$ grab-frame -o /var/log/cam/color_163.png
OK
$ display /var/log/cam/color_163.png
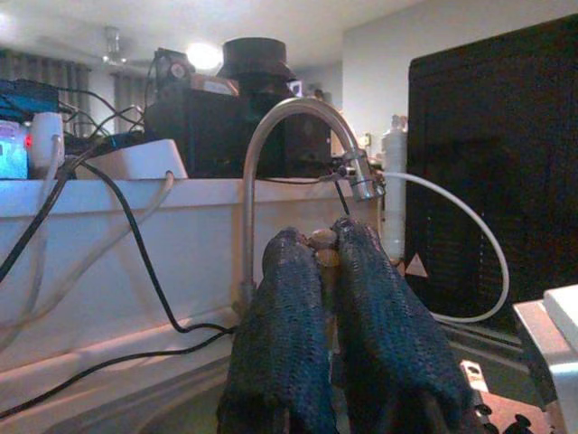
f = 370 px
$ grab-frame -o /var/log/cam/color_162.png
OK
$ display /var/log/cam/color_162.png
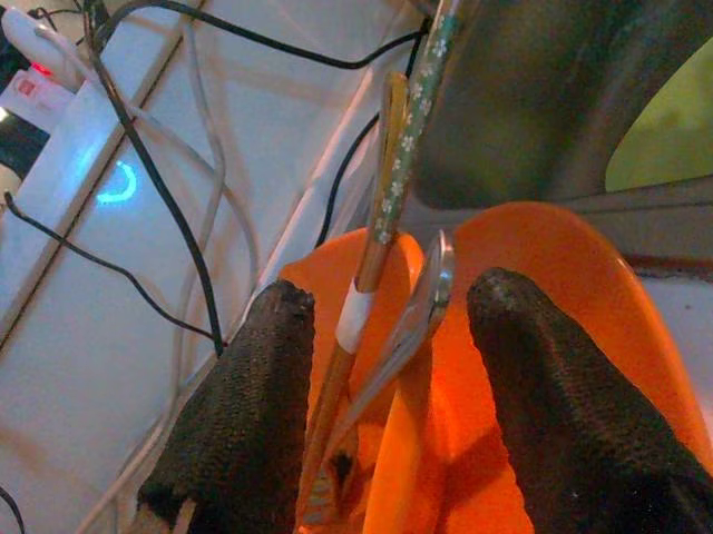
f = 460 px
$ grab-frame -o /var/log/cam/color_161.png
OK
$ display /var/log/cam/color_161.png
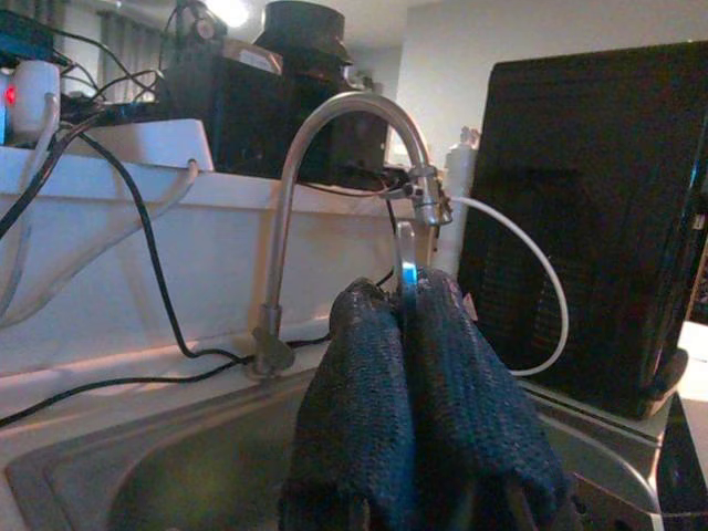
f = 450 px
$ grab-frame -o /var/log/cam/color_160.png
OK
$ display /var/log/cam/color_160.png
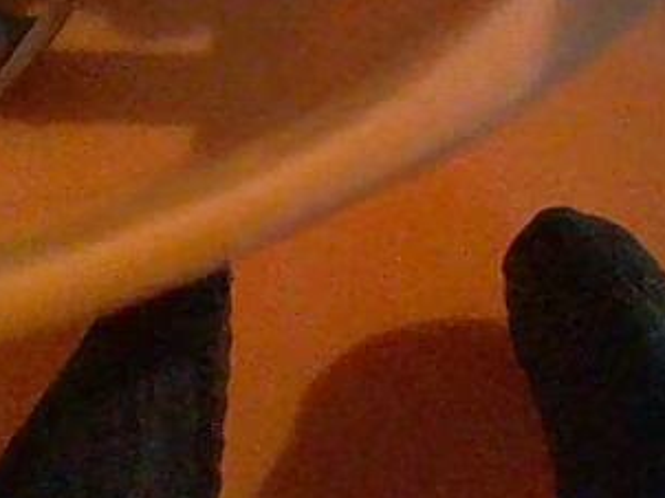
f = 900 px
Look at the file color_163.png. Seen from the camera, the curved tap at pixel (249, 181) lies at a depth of 19.8 inches.
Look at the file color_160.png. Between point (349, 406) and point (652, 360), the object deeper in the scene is point (349, 406).
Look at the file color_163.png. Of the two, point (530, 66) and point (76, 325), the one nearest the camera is point (76, 325).
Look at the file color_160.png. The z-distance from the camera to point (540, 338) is 3.5 inches.
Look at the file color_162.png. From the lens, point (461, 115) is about 15.4 inches away.
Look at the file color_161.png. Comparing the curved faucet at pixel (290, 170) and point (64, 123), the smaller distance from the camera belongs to point (64, 123).
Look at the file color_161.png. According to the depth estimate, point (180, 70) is 24.1 inches from the camera.
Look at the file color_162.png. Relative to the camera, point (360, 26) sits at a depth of 17.6 inches.
